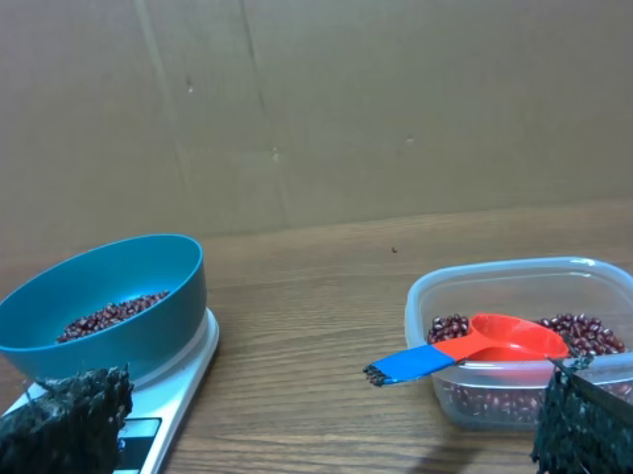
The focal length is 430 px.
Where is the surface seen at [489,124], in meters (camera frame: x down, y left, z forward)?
(-0.149, -0.229, 0.552)

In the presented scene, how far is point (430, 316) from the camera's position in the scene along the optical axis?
0.333m

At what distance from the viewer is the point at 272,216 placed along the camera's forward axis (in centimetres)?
65.8

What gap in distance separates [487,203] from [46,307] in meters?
0.538

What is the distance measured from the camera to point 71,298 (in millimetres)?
413

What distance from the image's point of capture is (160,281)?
43.8 cm

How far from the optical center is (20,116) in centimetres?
65.4

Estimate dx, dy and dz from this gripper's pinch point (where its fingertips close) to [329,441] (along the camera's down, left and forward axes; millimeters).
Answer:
(110, -5, 207)

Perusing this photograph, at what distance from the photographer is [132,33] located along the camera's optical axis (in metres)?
0.577

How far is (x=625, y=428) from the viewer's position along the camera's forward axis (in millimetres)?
68

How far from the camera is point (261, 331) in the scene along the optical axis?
1.427ft

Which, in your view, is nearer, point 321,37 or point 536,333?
point 536,333

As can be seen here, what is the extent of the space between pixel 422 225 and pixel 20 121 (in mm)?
615

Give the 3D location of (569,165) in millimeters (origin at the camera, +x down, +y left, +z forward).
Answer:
(-97, -341, 557)

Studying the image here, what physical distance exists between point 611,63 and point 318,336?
0.479 m

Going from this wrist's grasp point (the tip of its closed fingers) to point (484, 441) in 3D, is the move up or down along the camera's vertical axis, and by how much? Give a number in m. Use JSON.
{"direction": "down", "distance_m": 0.101}

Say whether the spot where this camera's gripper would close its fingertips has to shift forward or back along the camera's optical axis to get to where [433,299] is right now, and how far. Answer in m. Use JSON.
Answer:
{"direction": "forward", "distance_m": 0.238}

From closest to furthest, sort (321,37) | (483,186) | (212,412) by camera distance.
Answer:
(212,412) < (321,37) < (483,186)

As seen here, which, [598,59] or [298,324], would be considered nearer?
[298,324]

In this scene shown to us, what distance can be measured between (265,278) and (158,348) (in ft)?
0.710

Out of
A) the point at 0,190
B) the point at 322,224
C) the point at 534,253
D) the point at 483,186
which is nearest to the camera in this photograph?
the point at 534,253

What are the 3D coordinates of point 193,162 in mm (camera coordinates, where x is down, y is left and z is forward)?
(-110, 181, 641)

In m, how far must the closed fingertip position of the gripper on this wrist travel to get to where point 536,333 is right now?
0.230

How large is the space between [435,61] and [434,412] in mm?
421

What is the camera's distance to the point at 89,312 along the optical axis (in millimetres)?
422

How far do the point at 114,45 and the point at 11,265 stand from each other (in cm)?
40.7

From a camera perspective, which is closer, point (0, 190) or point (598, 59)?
point (598, 59)
